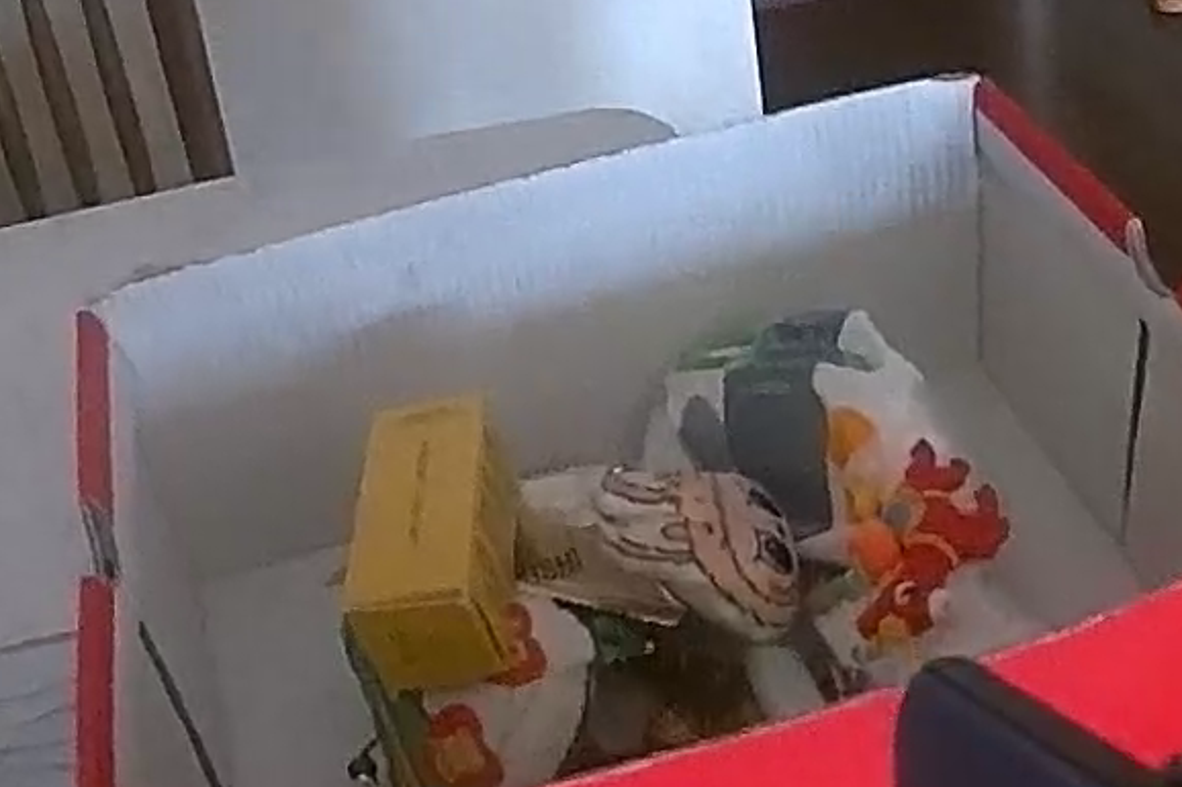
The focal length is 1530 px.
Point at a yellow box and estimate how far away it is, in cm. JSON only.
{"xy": [430, 567], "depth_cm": 34.0}
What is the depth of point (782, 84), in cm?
235.8
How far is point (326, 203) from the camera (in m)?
0.683
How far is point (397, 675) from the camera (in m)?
0.354
